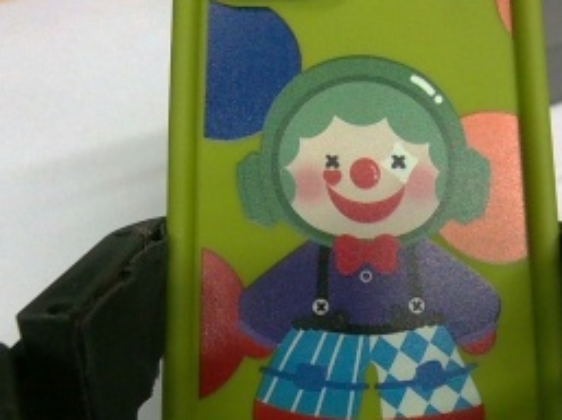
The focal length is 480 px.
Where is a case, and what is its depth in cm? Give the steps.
Pixel: (364, 377)
Endpoints: (169, 231), (556, 231)
Size in pixels = 556 - 169 = 387 px
Real size ≈ 6.8 cm
Depth = focal length * real size / size in pixels = 480 * 6.8 / 387 = 8.4 cm
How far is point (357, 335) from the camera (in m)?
0.082
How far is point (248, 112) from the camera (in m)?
0.087
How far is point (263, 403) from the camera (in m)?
0.080
